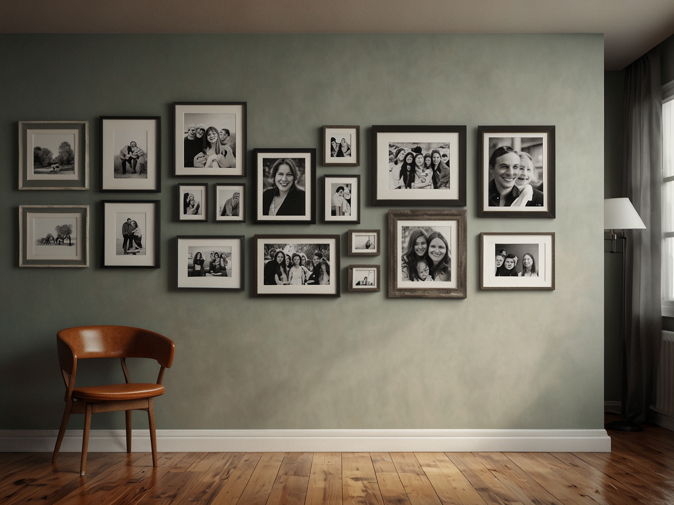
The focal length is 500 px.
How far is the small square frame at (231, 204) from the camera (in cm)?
344.1
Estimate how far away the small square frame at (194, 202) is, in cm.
343.9
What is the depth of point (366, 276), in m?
3.426
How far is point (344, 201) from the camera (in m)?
3.445
